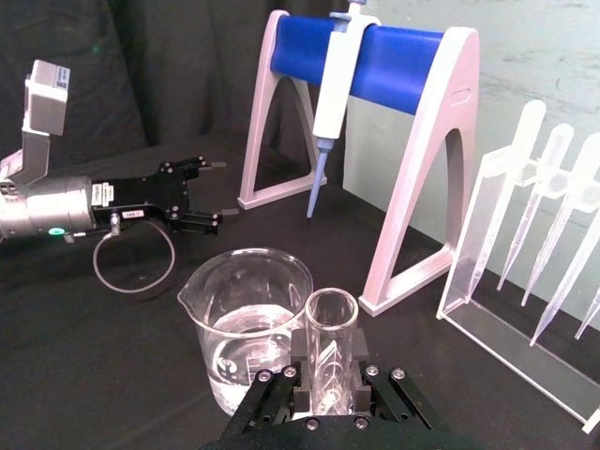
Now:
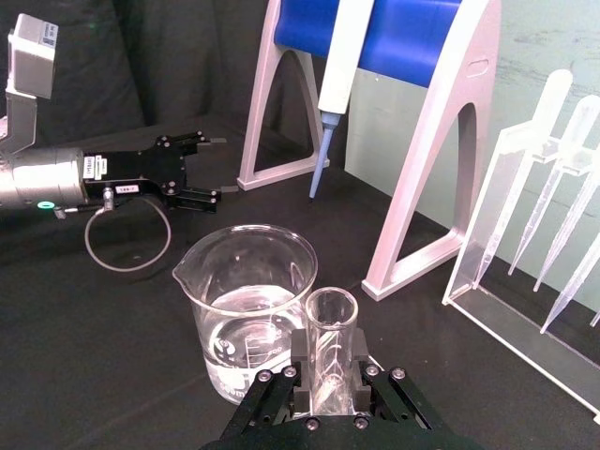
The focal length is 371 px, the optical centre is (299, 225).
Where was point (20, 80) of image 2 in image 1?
[35, 120]
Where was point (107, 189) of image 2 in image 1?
[114, 215]
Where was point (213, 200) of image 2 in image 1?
[214, 223]
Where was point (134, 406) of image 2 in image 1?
[142, 423]
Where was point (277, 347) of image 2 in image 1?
[277, 364]
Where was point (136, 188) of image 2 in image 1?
[141, 213]
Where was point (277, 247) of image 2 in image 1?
[276, 268]
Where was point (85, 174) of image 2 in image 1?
[93, 201]
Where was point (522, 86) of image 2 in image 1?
[511, 103]
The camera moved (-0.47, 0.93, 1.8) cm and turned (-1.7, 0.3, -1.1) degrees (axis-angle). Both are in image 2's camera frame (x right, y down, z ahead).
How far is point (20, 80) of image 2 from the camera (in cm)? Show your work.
Match in image 1: (35, 120)
Lens distortion: small
With the camera's turn undone = (35, 120) rotated by (1.7, -0.3, 1.1) degrees = (32, 102)
Parallax in y = 102 − 80 = 22 px
Pixels from centre = 102 − 225 = -123 px
Depth = (focal length × move down − pixels from centre × move ahead) ÷ parallax = (371 × 0.93 − (-123) × 1.8) ÷ 22 = (345.03 − (-221.4)) ÷ 22 = 566.43 ÷ 22 = 25.7 cm
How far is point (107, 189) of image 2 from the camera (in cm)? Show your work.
Match in image 1: (114, 215)
Lens distortion: small
With the camera's turn undone = (114, 215) rotated by (1.7, -0.3, 1.1) degrees = (112, 200)
Parallax in y = 200 − 189 = 11 px
Pixels from centre = 200 − 225 = -25 px
Depth = (focal length × move down − pixels from centre × move ahead) ÷ parallax = (371 × 0.93 − (-25) × 1.8) ÷ 11 = (345.03 − (-45)) ÷ 11 = 390.03 ÷ 11 = 35.5 cm
